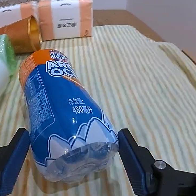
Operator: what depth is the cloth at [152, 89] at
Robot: Roughly 9.2 in.
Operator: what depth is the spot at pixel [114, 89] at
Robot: Roughly 9.1 in.
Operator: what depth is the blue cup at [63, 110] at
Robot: Roughly 4.3 in.
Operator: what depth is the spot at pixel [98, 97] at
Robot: Roughly 8.6 in.
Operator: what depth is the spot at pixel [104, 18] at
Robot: Roughly 54.9 in.
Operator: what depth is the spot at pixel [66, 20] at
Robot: Roughly 12.0 in.
